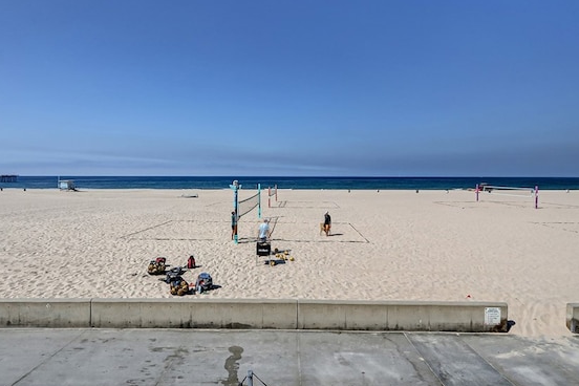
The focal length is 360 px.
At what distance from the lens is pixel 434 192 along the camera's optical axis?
5855cm

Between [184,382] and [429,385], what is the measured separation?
3.32 metres

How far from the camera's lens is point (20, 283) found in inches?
363

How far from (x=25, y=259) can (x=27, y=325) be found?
261 inches

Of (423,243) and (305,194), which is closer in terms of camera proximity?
(423,243)

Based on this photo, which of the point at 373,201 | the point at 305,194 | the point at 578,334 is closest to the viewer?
the point at 578,334

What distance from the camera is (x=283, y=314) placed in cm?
646

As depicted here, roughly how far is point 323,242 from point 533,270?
727cm

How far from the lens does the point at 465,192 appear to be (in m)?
60.5

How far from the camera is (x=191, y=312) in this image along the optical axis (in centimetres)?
643

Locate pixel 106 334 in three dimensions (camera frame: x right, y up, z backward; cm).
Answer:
(-318, -246, -619)

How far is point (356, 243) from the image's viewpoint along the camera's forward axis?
14963mm

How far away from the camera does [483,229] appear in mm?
19542

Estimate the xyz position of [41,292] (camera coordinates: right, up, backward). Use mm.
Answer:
(-6059, -2425, -8632)

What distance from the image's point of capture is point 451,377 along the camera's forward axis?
5108 millimetres

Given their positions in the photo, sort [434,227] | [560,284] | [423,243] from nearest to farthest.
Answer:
[560,284], [423,243], [434,227]

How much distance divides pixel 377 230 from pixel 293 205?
53.1ft

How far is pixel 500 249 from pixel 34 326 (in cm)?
1525

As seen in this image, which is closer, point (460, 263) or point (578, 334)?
point (578, 334)

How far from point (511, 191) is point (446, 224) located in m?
63.9

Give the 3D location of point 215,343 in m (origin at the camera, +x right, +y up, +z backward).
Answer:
(-1.22, -2.49, -5.92)

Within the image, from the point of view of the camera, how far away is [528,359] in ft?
18.5
